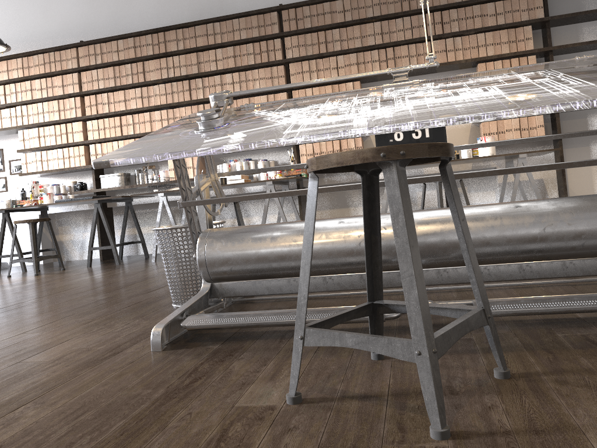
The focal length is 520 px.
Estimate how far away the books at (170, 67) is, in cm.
559.2
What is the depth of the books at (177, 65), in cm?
557.4
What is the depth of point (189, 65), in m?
5.516
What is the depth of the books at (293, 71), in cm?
530.5
